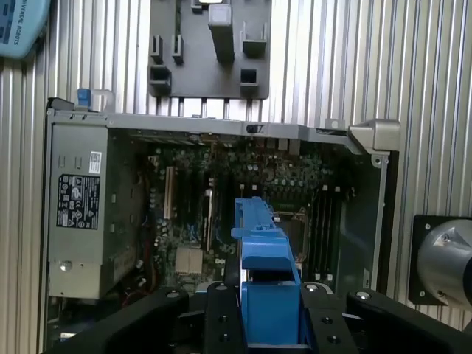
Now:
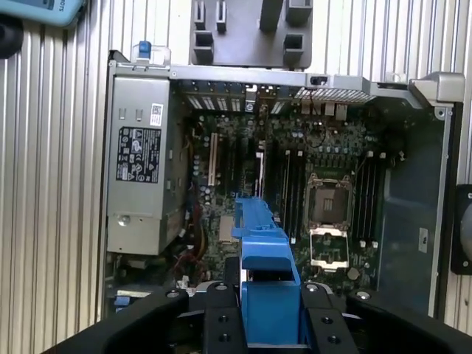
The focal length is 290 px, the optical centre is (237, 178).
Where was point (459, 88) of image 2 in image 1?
[394, 136]
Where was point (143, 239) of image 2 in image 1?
[84, 283]
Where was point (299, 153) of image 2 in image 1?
[254, 187]
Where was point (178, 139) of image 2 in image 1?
[127, 177]
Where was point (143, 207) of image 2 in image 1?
[83, 253]
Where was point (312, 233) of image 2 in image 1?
hidden
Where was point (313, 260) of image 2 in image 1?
hidden
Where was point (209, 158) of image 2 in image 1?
[165, 191]
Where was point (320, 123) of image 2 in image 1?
[275, 156]
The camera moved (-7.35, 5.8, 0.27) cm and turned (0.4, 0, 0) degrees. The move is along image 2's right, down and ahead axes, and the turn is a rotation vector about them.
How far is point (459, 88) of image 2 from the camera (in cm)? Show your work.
In image 1: (394, 136)
Lens distortion: small
Without the rotation = (394, 136) rotated by (-0.4, 0, 0) degrees = (394, 138)
Disparity in x = 394 - 459 = -65 px
Pixels from centre = 394 - 237 = 157 px
Depth = (focal length · move right - pixels from centre · move ahead) / disparity = (290 · (-7.35) - 157 · 0.27) / (-65) = (-2131.5 - 42.39) / (-65) = -2173.89 / (-65) = 33.4 cm
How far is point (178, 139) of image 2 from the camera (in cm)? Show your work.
In image 1: (127, 177)
Lens distortion: small
Without the rotation = (127, 177) rotated by (-0.4, 0, 0) degrees = (127, 179)
Disparity in x = 127 - 178 = -51 px
Pixels from centre = 127 - 237 = -110 px
Depth = (focal length · move right - pixels from centre · move ahead) / disparity = (290 · (-7.35) - (-110) · 0.27) / (-51) = (-2131.5 - (-29.7)) / (-51) = -2101.8 / (-51) = 41.2 cm
